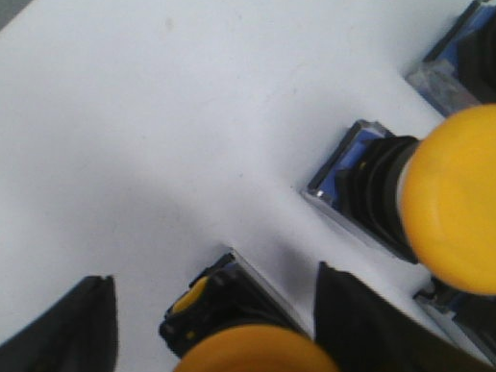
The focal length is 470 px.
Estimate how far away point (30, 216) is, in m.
0.158
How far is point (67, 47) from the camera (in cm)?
15.6
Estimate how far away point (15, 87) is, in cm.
15.5
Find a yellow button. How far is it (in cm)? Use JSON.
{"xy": [460, 188], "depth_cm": 9.2}
